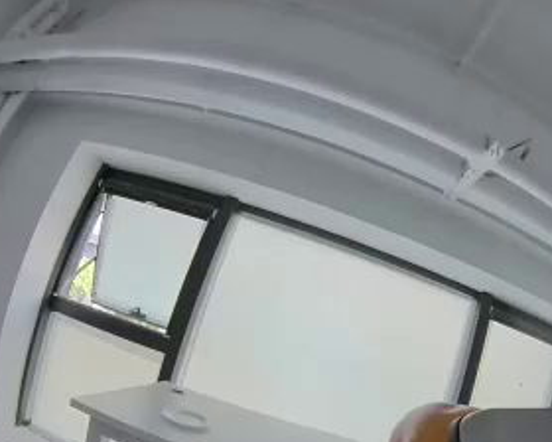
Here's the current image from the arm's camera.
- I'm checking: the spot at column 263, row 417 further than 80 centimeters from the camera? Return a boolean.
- true
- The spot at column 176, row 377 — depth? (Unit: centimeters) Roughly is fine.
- about 146 centimeters
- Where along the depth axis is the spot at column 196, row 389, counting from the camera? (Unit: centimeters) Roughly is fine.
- about 147 centimeters
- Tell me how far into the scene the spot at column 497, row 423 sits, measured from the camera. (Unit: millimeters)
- about 81 millimeters
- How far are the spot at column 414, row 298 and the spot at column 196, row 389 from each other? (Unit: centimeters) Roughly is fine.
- about 139 centimeters
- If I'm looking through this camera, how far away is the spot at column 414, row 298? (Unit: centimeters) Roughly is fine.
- about 161 centimeters
